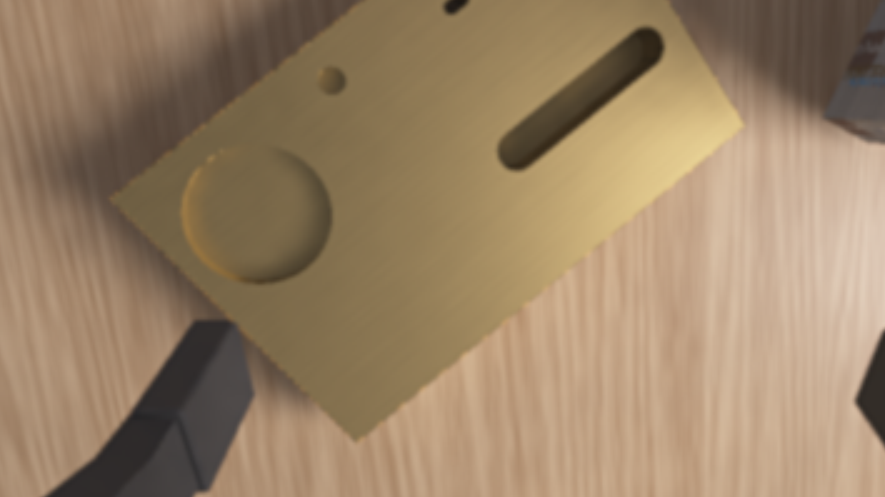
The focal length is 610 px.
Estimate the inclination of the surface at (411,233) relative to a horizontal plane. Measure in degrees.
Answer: 0
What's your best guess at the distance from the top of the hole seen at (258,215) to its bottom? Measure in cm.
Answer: 0.4
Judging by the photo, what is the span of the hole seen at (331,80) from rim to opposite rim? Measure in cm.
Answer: 0.7
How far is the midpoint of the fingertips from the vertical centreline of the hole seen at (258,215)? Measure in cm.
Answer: 6.0
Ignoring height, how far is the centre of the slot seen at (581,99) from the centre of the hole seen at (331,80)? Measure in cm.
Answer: 7.0
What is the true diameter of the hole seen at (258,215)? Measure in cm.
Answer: 3.9
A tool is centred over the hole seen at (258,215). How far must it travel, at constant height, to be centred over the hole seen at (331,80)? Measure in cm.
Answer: 4.2
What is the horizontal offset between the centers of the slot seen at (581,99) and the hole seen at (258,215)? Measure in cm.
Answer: 9.6
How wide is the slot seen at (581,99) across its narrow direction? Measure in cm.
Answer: 1.2
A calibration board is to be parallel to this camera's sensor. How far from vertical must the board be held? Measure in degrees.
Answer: 75
